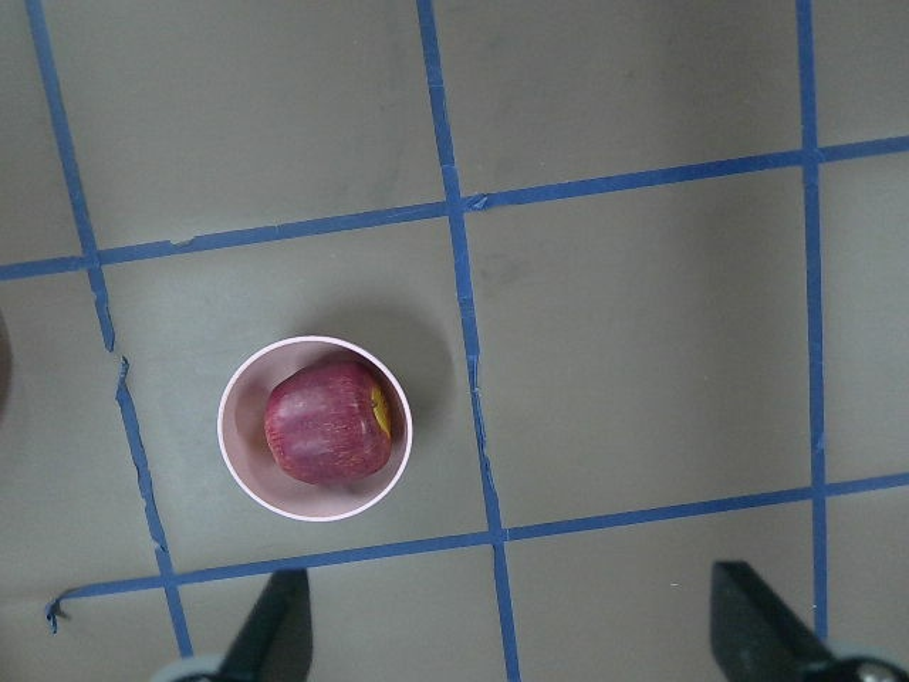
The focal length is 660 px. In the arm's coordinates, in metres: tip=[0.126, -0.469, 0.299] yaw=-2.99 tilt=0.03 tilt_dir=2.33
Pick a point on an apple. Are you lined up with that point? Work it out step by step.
Apple: pixel (327, 412)
Spot straight below the gripper: (470, 370)
Error right in the picture: about -0.088 m
Error up in the picture: about -0.011 m
Picture right, in the arm's axes = (cos(yaw), sin(yaw)) = (cos(-2.99), sin(-2.99)) = (-0.989, -0.151)
Picture up, in the arm's axes = (-sin(yaw), cos(yaw)) = (0.151, -0.989)
Move = error right * picture right + error up * picture up = -0.088 * (-0.989, -0.151) + (-0.011) * (0.151, -0.989) = (0.085, 0.024) m
Target = tip + move = (0.126, -0.469) + (0.085, 0.024) = (0.211, -0.445) m
Distance to move = sqrt(0.085^2 + 0.024^2) = 0.088 m
Lined up (within 0.02 m)? 0.088 >= 0.02, so no
